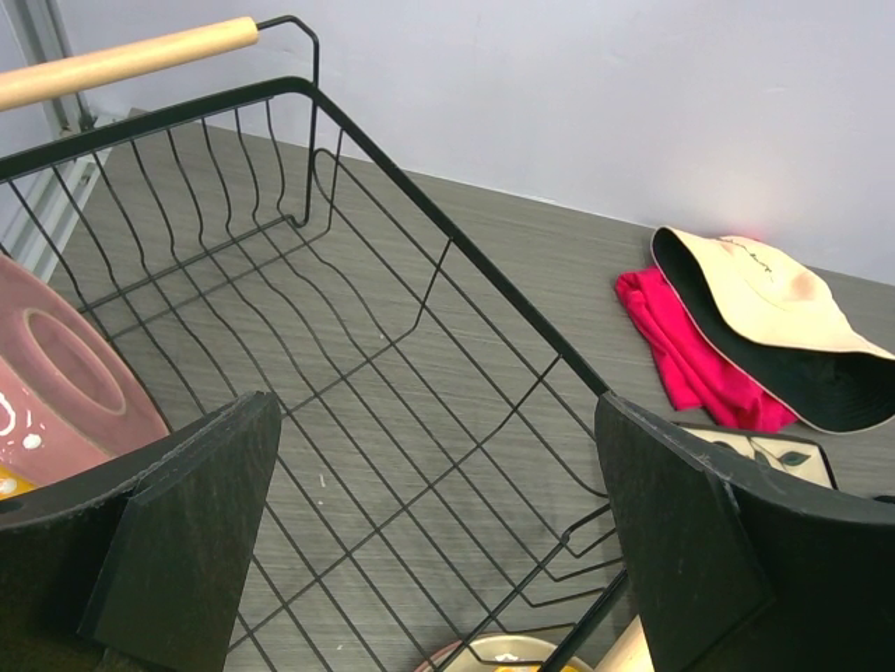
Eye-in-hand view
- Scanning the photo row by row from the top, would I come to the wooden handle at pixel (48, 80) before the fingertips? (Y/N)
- Y.
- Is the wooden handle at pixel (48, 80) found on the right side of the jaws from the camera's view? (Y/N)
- N.
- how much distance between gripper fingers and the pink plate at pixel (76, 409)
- 23.1 cm.
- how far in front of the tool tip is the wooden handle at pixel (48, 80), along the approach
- 24.1 cm.
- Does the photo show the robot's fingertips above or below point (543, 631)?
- Above.
